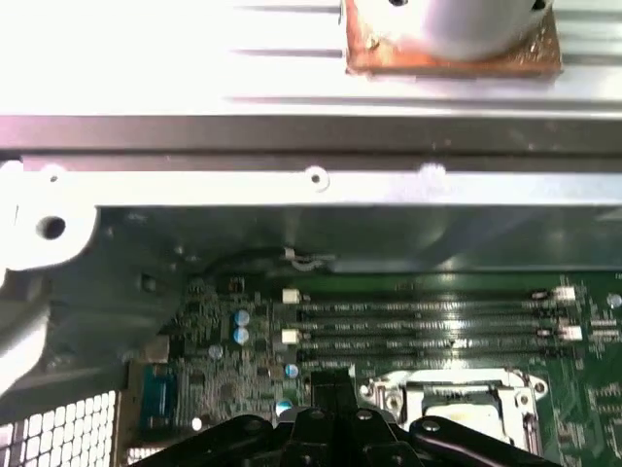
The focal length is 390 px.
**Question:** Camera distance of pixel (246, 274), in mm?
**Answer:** 216 mm or so.

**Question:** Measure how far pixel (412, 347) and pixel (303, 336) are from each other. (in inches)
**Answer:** Around 2.4 in.

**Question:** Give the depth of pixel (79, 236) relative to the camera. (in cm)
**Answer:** Somewhere near 7.2 cm.

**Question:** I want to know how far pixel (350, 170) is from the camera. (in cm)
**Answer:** Depth: 7.5 cm.

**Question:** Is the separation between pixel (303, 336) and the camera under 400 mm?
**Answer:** yes

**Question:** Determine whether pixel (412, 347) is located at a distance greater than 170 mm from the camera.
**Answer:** yes

